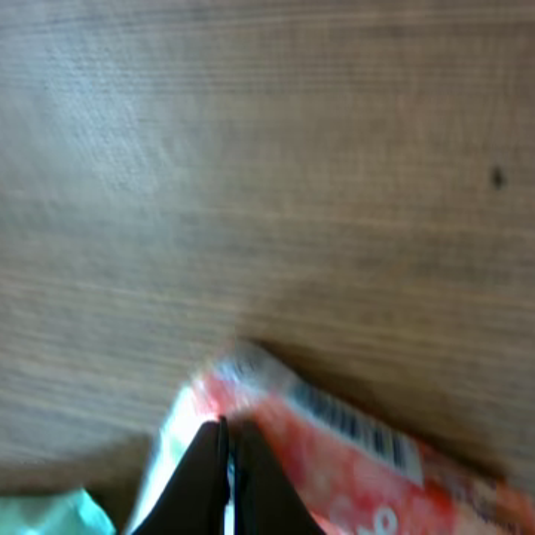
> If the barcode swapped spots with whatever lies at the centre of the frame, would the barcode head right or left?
Left
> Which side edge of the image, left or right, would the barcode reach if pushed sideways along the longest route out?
Left
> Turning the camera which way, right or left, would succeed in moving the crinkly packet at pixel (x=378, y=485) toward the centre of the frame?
Right
